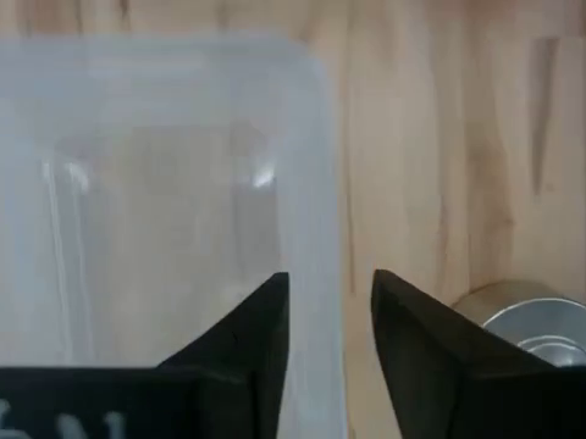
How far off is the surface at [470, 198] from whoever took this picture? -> Somewhere near 263 mm.
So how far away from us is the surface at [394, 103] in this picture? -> Close to 251 mm.
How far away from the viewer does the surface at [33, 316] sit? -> It's about 231 mm away.
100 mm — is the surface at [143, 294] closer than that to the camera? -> no
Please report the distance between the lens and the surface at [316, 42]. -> The camera is 242 mm from the surface at [316, 42].
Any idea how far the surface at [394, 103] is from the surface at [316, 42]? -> About 62 mm, straight-line.
